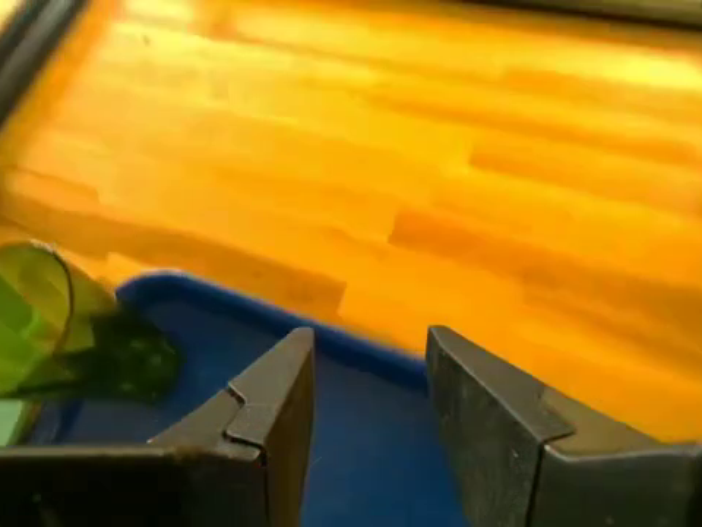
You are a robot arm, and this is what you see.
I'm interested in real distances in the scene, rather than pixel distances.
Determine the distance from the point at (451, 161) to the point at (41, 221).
~417 mm
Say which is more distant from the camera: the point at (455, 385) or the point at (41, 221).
the point at (41, 221)
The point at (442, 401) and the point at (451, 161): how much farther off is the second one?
~337 mm
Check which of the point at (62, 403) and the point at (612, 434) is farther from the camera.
the point at (62, 403)
